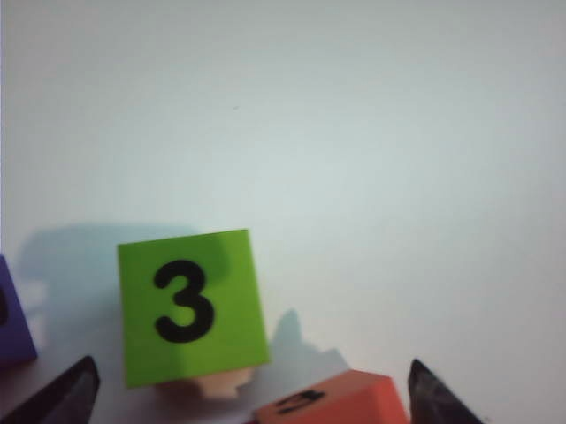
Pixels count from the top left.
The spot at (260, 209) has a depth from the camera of 215 millimeters.
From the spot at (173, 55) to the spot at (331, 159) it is 112 millimeters.
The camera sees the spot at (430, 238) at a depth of 224 millimeters.
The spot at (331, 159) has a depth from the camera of 231 millimeters.
